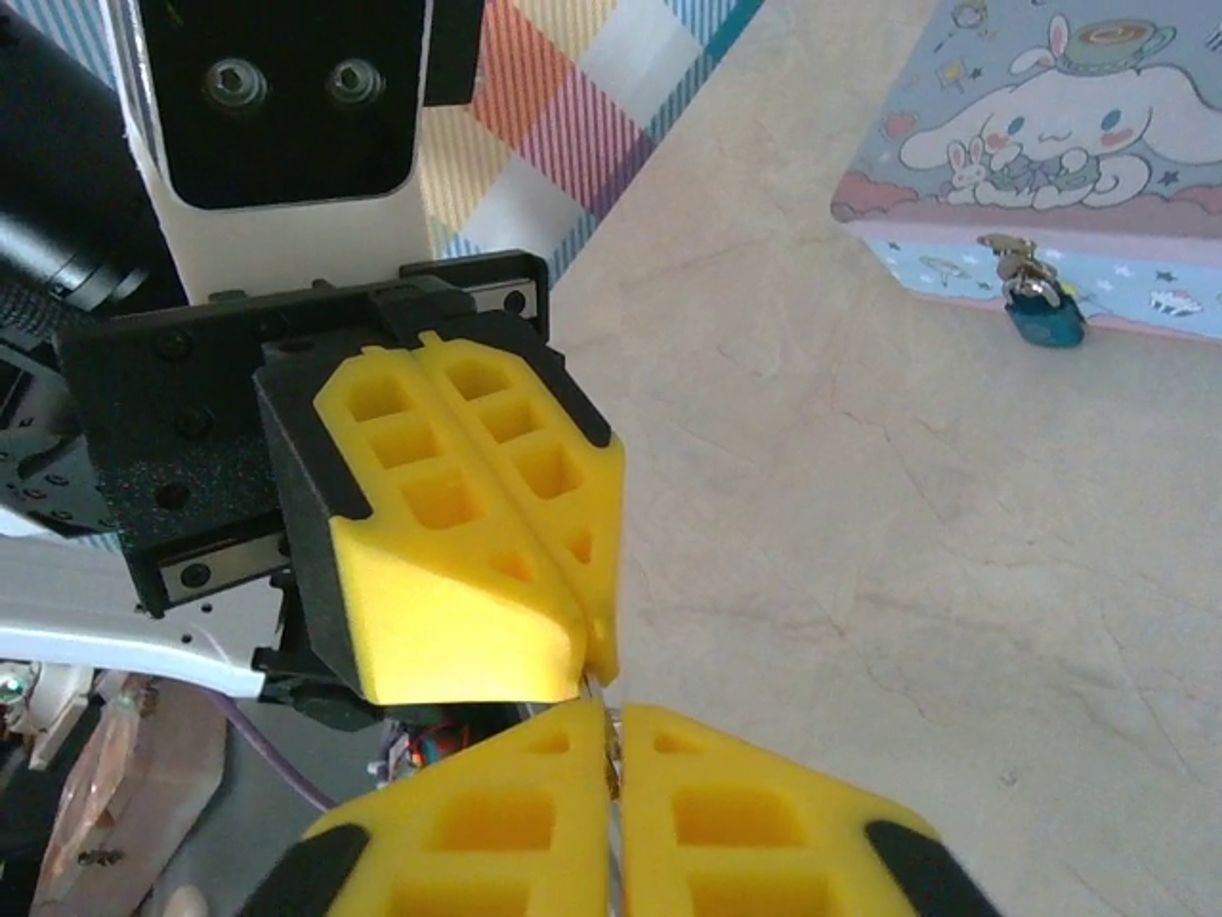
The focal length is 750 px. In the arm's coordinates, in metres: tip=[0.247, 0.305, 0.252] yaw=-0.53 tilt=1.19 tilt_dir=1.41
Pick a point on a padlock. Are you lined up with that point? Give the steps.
Padlock: at (1043, 310)
Spot straight below the gripper: (1113, 876)
Offset right in the image ≈ 0.050 m (measured parallel to the ground, though from here the point appears left of the landing spot)
Offset up in the image ≈ 0.198 m
Image right, in the arm's axes = (cos(yaw), sin(yaw)) = (cos(-0.53), sin(-0.53)) = (0.863, -0.506)
Image up, in the arm's axes = (-sin(yaw), cos(yaw)) = (0.506, 0.863)
Move = offset right · image right + offset up · image up = 0.050 · (0.863, -0.506) + 0.198 · (0.506, 0.863) = (0.143, 0.146) m
Goal = tip + move = (0.247, 0.305) + (0.143, 0.146) = (0.390, 0.451) m
Length of the move = √(0.143² + 0.146²) = 0.204 m
Lined up (within 0.02 m)? 0.204 ≥ 0.02, so no
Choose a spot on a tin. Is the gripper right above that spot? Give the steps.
Tin: at (1070, 153)
Spot straight below the gripper: (1113, 876)
Offset right in the image ≈ 0.080 m (measured parallel to the ground, though from here the point appears left of the landing spot)
Offset up in the image ≈ 0.220 m
Image right, in the arm's axes = (cos(yaw), sin(yaw)) = (cos(-0.53), sin(-0.53)) = (0.863, -0.506)
Image up, in the arm's axes = (-sin(yaw), cos(yaw)) = (0.506, 0.863)
Move = offset right · image right + offset up · image up = 0.080 · (0.863, -0.506) + 0.220 · (0.506, 0.863) = (0.180, 0.149) m
Goal = tip + move = (0.247, 0.305) + (0.180, 0.149) = (0.427, 0.454) m
Length of the move = √(0.180² + 0.149²) = 0.234 m
Lined up (within 0.02 m)? 0.234 ≥ 0.02, so no
